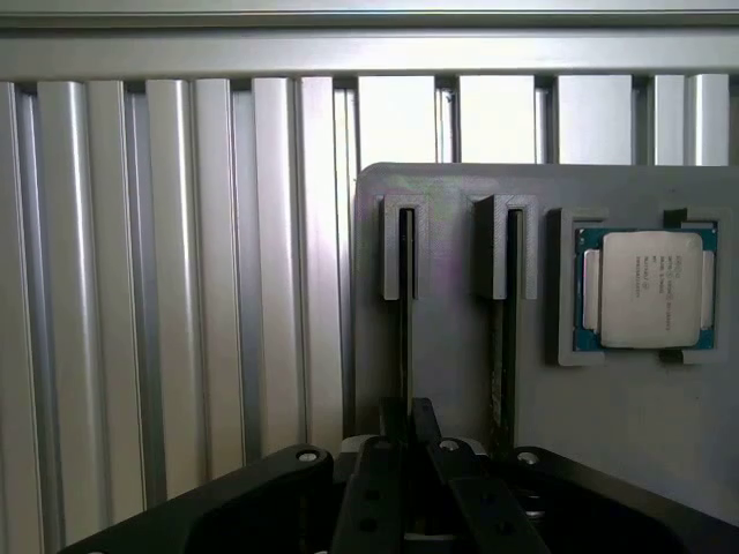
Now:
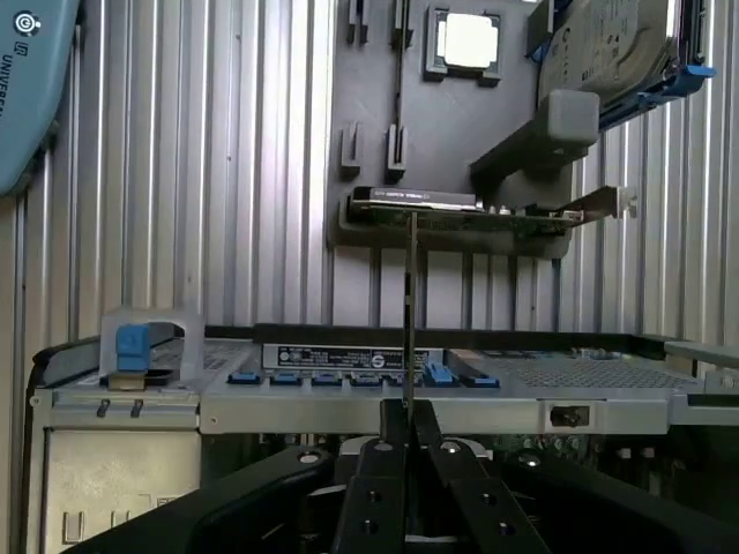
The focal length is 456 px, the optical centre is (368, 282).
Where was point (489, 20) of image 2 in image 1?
[695, 237]
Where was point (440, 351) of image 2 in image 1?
out of view
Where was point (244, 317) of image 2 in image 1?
out of view
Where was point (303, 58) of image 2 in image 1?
[286, 329]
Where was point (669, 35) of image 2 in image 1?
out of view
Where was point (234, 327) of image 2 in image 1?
out of view
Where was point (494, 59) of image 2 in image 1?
[710, 322]
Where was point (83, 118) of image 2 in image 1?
out of view
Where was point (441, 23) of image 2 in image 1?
[590, 254]
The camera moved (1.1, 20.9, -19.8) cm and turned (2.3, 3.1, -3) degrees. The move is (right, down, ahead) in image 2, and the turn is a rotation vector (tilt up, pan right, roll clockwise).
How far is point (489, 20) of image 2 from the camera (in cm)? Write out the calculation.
Same point in image 1: (695, 237)
Lens distortion: small
With the camera's turn undone = (695, 237) rotated by (-2.3, -3.1, 3) degrees = (660, 273)
Parallax in y = 273 - 20 = 253 px
Pixels from centre = 273 - 282 = -9 px
Depth = (focal length × move down - pixels from centre × move ahead) / parallax = (456 × 20.9 - (-9) × (-19.8)) / 253 = (9530.4 - 178.2) / 253 = 9352.2 / 253 = 37.0 cm
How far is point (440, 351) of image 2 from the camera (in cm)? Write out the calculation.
Same point in image 1: out of view, so can't triangulate
Depth by eye ≈ 36.5 cm
